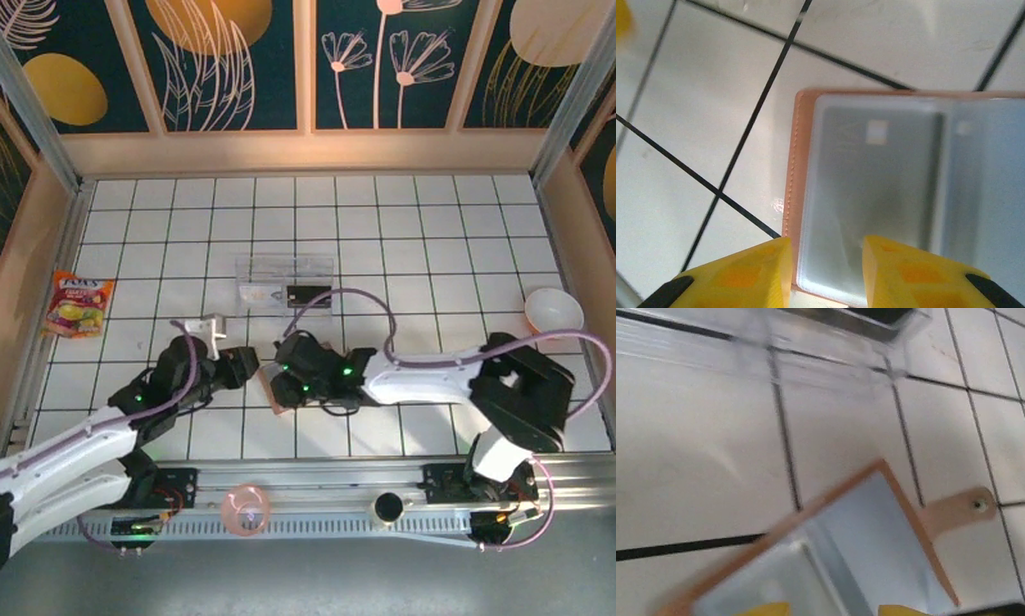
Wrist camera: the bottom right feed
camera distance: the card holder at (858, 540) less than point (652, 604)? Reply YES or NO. NO
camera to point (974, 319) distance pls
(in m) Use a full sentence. From the viewpoint of this photo, point (974, 319) is 0.415 metres away.
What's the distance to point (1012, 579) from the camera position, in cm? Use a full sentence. The estimated depth of point (1012, 579) from the camera is 32.7 centimetres.
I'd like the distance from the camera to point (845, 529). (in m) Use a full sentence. The range from the camera to point (845, 529) is 0.230 metres.
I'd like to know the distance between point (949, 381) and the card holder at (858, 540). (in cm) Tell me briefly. Straight-line distance, point (949, 381) to the card holder at (858, 540): 18.0 centimetres.
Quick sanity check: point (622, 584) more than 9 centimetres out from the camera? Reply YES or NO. YES
